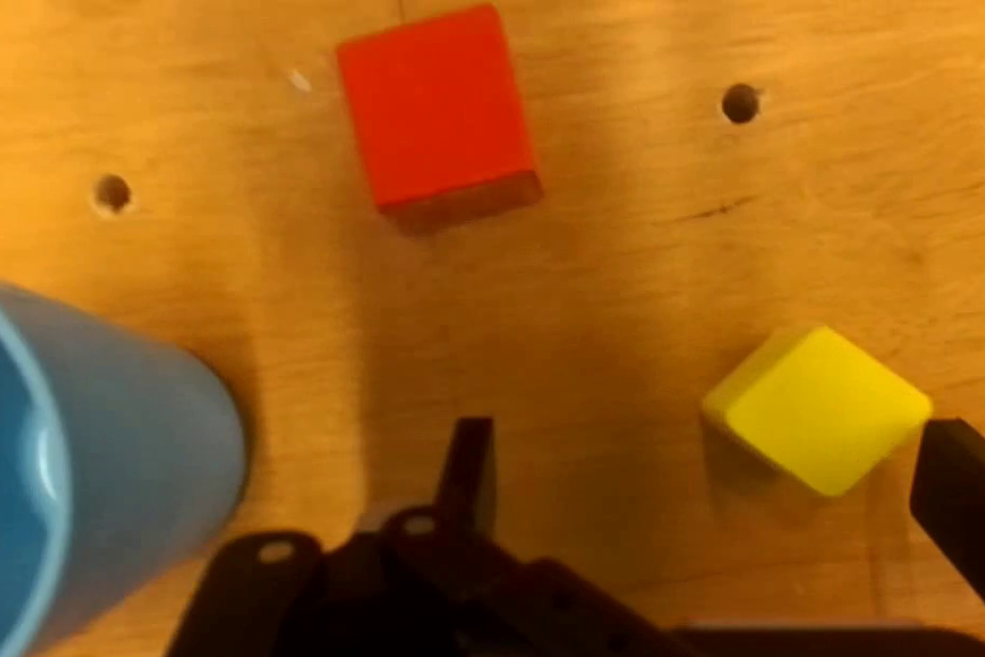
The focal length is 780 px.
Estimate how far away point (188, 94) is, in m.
0.208
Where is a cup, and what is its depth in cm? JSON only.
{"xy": [135, 427], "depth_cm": 14.3}
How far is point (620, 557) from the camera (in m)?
0.199
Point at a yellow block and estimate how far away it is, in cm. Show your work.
Position in the image: (826, 412)
Opposite edges: (775, 467), (859, 347)
Apparent size = sqrt((859 - 775)^2 + (467 - 347)^2) = 146 px
True size: about 3.2 cm
Distance from the camera = focal length * true size / apparent size = 780 * 3.2 / 146 = 17.1 cm
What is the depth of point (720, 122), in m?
0.202
